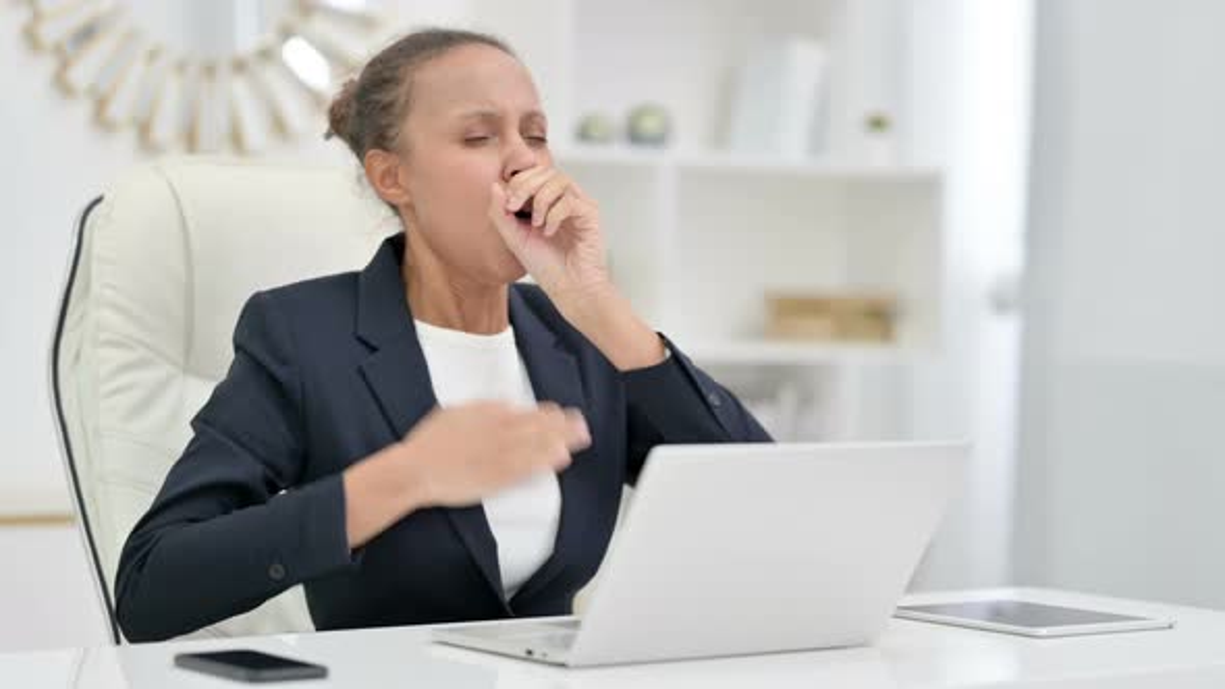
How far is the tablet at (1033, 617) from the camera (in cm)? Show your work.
Endpoints: (895, 612), (1171, 626)
Actual size ≈ 23.1 cm
Apparent size = √((1171 − 895)² + (626 − 612)²) = 276 px
Focal length ≈ 1750 px
Distance = focal length × actual size / apparent size = 1750 × 23.1 / 276 = 146.5 cm
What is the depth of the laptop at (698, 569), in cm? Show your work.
Endpoints: (436, 633), (900, 599)
Actual size ≈ 31.2 cm
Apparent size = √((900 − 436)² + (633 − 599)²) = 465 px
Distance = focal length × actual size / apparent size = 1750 × 31.2 / 465 = 117.4 cm
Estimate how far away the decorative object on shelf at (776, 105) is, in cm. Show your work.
Endpoints: (782, 38), (782, 158)
Actual size ≈ 24.4 cm
Apparent size = 158 − 38 = 120 px
Distance = focal length × actual size / apparent size = 1750 × 24.4 / 120 = 355.8 cm
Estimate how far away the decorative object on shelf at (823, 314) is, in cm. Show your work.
Endpoints: (765, 316), (897, 318)
Actual size ≈ 27.4 cm
Apparent size = √((897 − 765)² + (318 − 316)²) = 132 px
Distance = focal length × actual size / apparent size = 1750 × 27.4 / 132 = 363.3 cm
